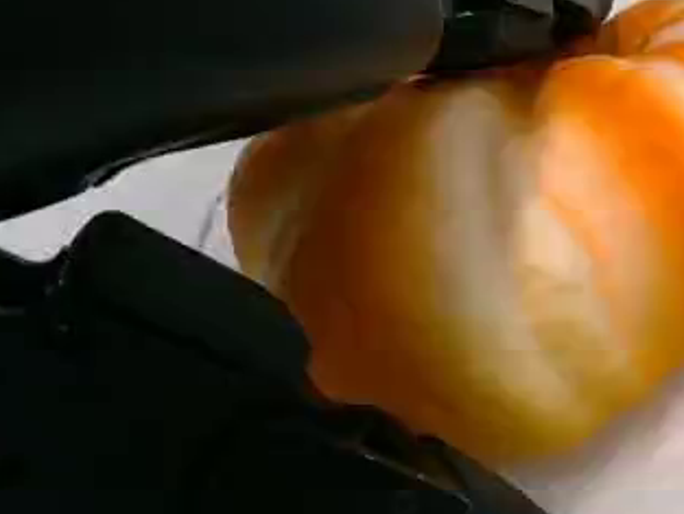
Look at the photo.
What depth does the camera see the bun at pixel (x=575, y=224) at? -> Maybe 12.1 cm.
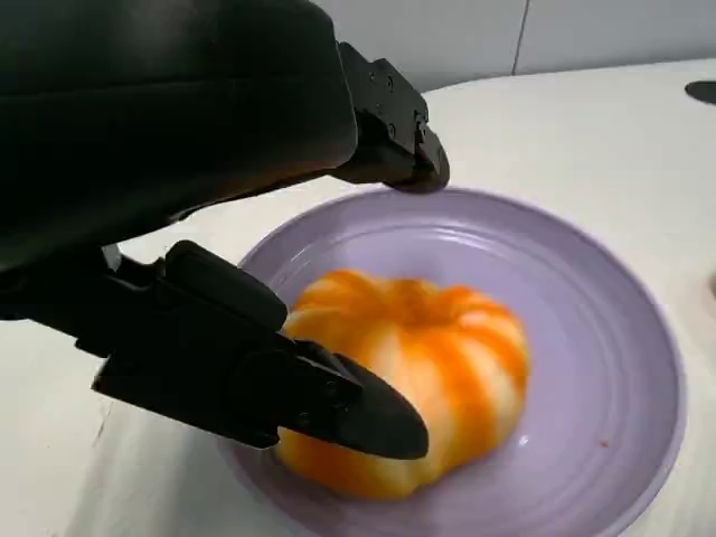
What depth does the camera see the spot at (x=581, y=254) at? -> Maybe 21.6 cm.
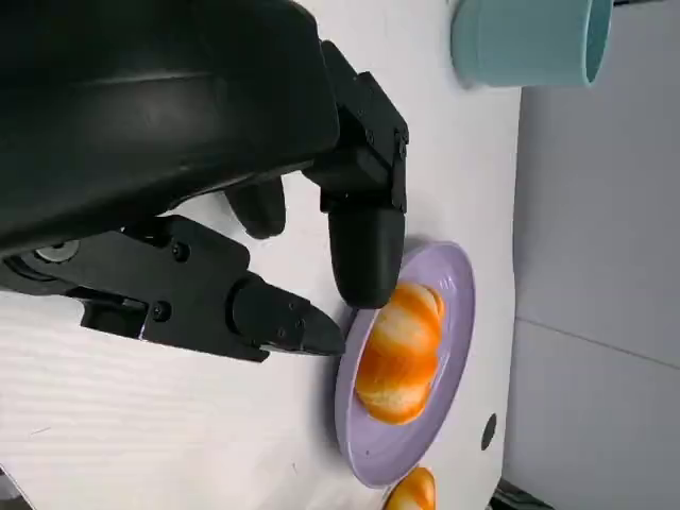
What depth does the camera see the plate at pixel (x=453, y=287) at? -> Maybe 39.2 cm.
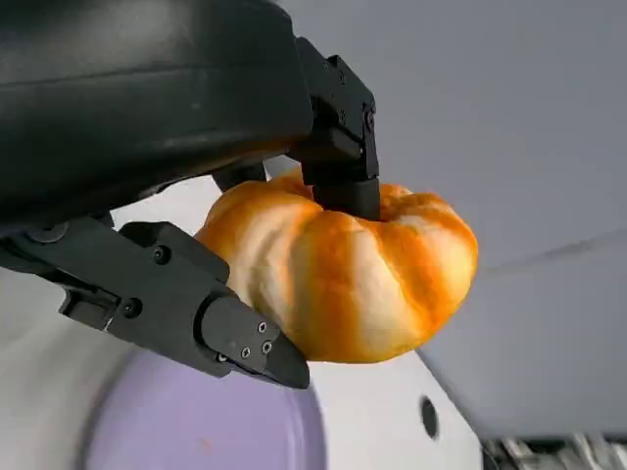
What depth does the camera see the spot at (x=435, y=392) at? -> Maybe 58.6 cm.
